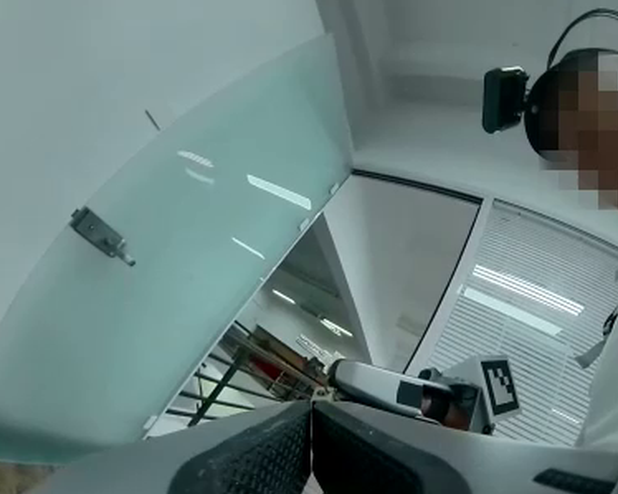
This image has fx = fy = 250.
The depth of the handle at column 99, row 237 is 58 cm.
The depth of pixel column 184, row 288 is 91 cm.
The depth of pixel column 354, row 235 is 240 cm.
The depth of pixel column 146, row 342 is 82 cm.
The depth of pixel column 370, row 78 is 183 cm.
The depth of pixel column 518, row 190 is 111 cm.
